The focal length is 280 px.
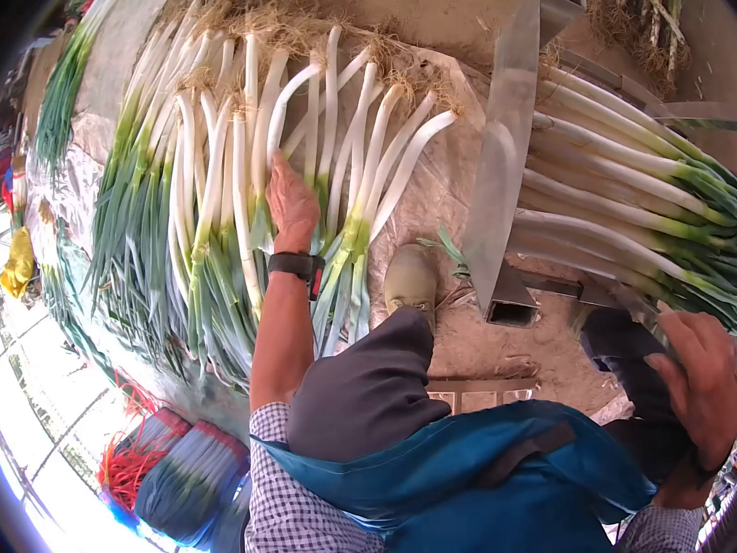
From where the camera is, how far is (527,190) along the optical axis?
25.7 cm

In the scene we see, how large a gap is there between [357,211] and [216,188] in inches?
10.31

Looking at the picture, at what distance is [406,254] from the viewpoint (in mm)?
529

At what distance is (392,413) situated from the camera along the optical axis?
0.651ft

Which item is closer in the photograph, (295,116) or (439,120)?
(439,120)

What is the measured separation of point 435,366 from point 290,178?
535 mm

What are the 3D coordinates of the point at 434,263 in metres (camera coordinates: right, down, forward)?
(0.129, -0.025, 0.548)

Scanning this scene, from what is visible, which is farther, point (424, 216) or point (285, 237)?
point (424, 216)

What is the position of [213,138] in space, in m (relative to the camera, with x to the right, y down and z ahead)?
(-0.279, -0.240, 0.403)

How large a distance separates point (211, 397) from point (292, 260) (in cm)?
87.7

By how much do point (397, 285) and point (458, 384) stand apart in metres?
0.316

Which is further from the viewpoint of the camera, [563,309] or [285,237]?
[563,309]

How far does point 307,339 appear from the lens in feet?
1.113

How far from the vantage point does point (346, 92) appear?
1.496ft

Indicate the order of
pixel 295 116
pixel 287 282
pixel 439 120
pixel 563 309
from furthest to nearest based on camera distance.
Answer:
pixel 563 309, pixel 295 116, pixel 439 120, pixel 287 282

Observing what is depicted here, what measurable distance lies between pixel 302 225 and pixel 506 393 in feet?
2.210

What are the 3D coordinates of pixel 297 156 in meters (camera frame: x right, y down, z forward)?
(-0.144, -0.235, 0.514)

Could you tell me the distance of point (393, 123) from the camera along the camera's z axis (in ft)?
1.557

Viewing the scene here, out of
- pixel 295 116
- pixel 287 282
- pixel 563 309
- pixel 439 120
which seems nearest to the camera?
pixel 287 282

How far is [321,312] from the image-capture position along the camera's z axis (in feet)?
1.900

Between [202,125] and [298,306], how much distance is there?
0.416 metres

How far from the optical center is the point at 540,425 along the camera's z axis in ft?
0.825

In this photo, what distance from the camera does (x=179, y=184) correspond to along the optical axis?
430 millimetres
